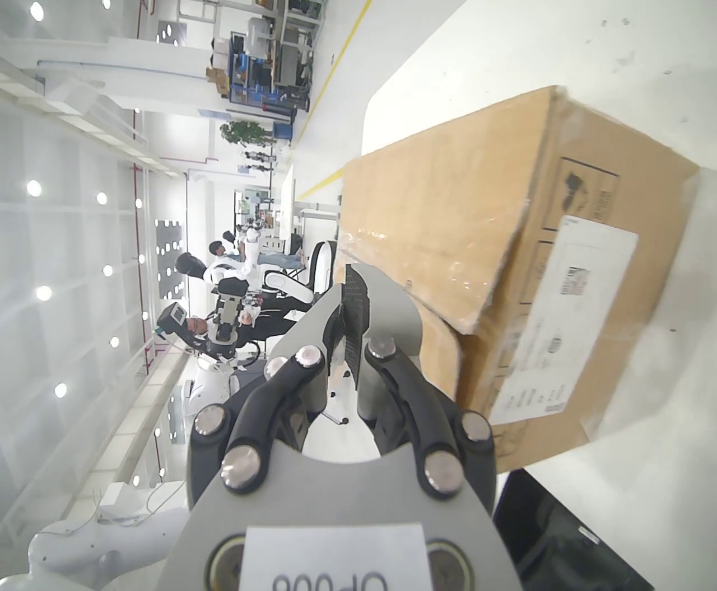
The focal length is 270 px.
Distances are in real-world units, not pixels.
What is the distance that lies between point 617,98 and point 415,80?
38.5 centimetres

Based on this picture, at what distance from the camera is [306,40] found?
3.926 meters

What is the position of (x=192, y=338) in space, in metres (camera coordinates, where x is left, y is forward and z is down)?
(0.302, 0.515, 0.100)

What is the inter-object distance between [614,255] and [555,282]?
4.5cm

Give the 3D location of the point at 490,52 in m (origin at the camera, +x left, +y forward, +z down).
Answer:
(-0.182, 0.314, -0.298)

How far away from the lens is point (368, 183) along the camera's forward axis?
28.4 cm

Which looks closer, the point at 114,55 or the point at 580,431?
the point at 580,431

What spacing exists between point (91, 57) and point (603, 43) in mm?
6962

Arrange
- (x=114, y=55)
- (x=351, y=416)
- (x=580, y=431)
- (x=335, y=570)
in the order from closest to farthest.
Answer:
(x=335, y=570) → (x=580, y=431) → (x=351, y=416) → (x=114, y=55)

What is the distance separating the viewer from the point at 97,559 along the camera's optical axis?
1.308 feet

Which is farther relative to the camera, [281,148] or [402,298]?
[281,148]

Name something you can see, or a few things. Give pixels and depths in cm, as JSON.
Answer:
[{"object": "white label", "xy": [567, 319], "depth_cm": 14.3}]

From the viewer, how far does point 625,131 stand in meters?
0.112

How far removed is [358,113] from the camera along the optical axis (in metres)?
2.375

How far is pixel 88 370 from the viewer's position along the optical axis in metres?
4.860

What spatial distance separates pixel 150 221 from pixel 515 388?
7883 mm

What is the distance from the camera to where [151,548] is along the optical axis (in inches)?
18.40

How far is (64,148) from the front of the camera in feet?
13.760
